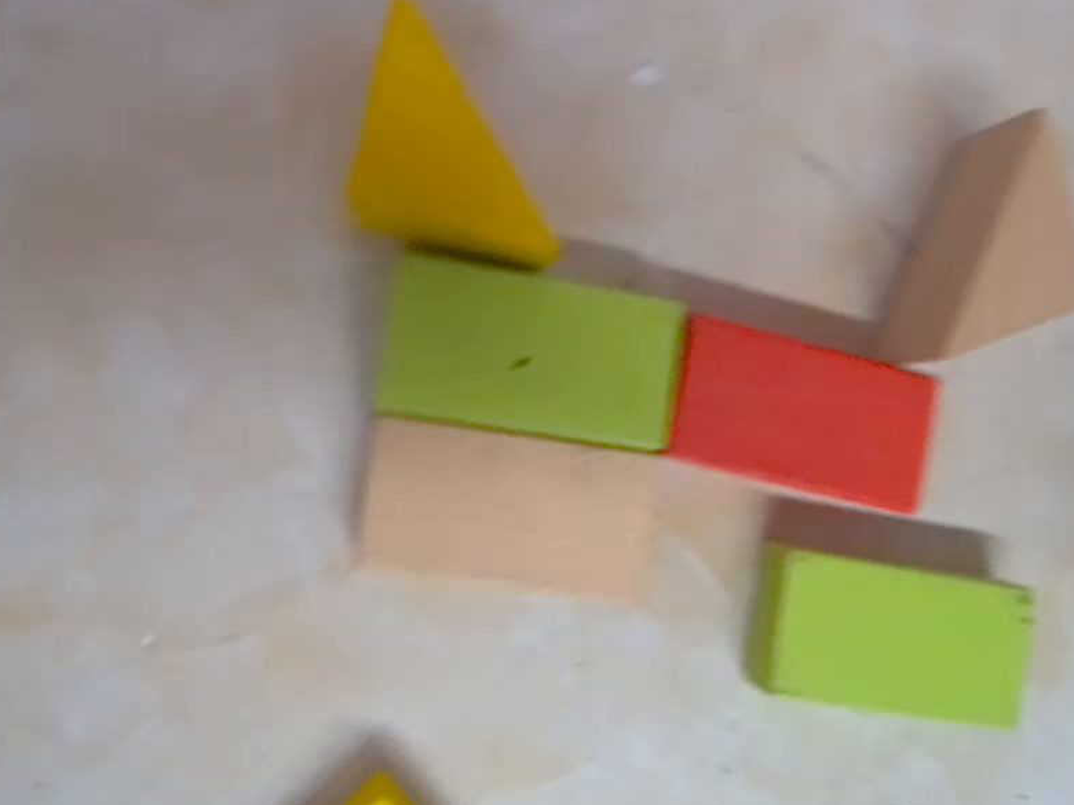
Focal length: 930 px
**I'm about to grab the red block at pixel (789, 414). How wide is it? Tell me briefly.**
About 2.9 cm, judging by the image.

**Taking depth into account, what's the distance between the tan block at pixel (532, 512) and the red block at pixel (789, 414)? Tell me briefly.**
Approximately 5.8 cm.

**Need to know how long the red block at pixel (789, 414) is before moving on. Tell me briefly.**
Roughly 5.7 cm at its longest.

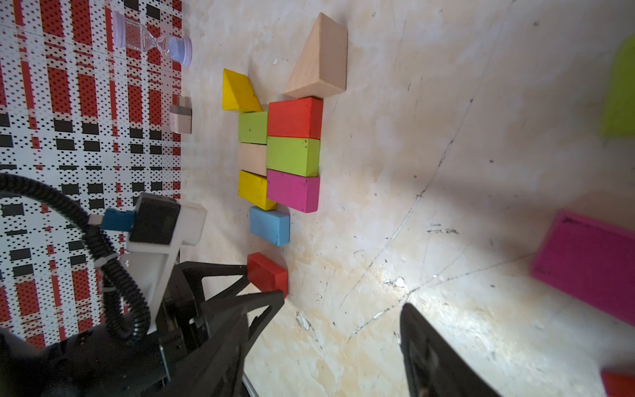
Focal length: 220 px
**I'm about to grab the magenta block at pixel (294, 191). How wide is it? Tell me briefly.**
About 2.8 cm, judging by the image.

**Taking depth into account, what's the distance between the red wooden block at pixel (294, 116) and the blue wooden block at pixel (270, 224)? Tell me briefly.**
Approximately 10.3 cm.

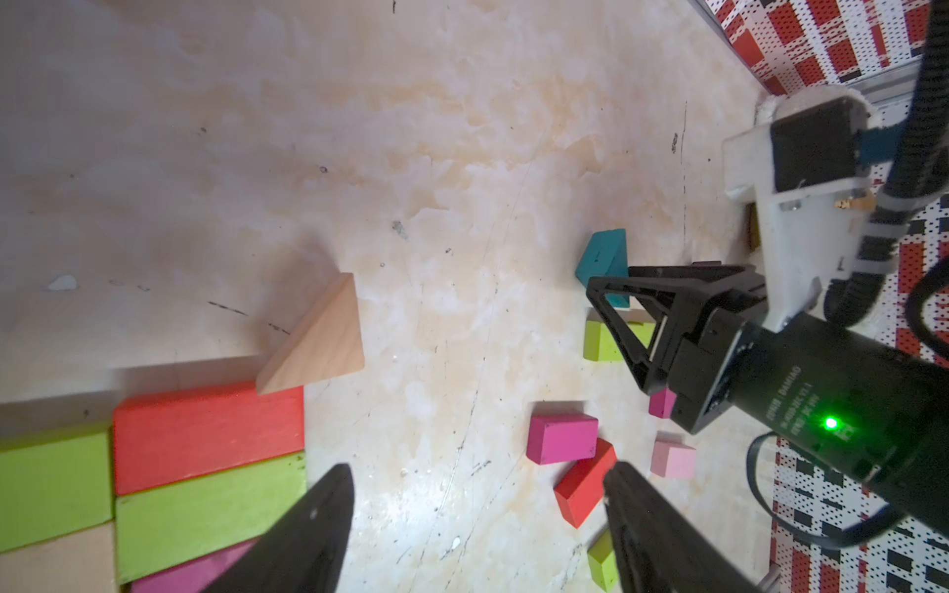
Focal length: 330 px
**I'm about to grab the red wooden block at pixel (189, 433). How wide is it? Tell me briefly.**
About 3.2 cm, judging by the image.

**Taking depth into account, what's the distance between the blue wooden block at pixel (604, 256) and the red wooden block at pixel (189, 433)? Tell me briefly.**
Approximately 25.2 cm.

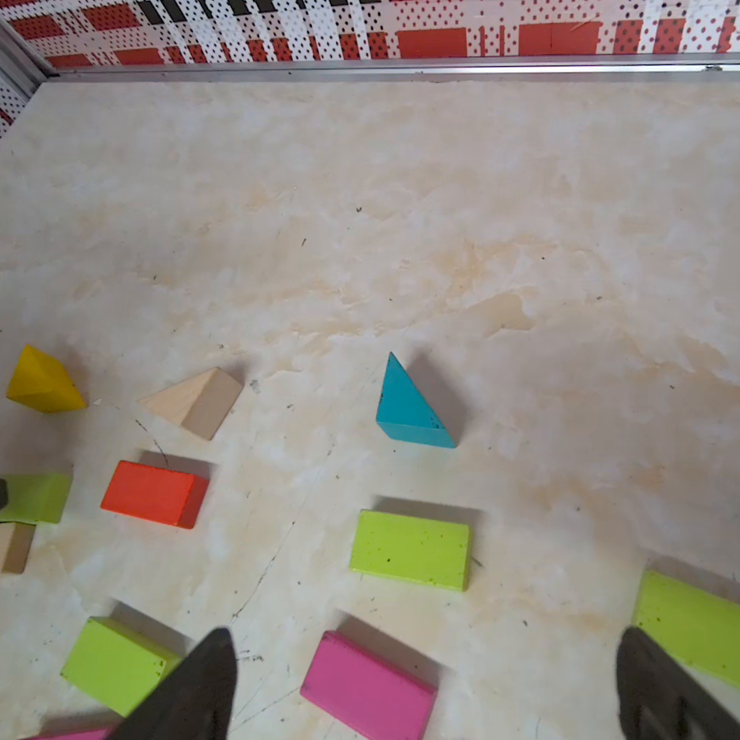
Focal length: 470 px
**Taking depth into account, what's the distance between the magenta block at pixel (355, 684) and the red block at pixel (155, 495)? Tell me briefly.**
Approximately 16.1 cm.

